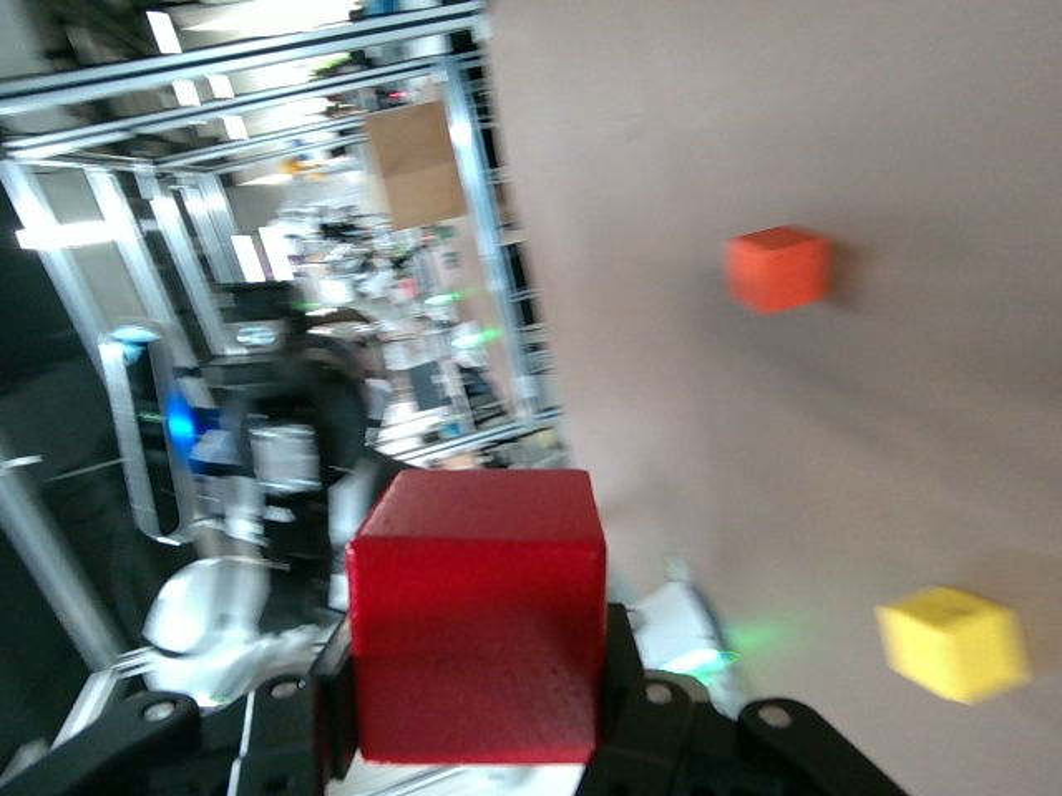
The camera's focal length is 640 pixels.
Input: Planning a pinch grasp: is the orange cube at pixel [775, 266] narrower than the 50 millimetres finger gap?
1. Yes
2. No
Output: 2. No
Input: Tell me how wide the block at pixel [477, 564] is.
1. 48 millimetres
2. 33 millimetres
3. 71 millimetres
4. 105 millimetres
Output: 1. 48 millimetres
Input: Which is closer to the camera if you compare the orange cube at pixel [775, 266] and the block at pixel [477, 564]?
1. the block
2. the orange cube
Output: 1. the block
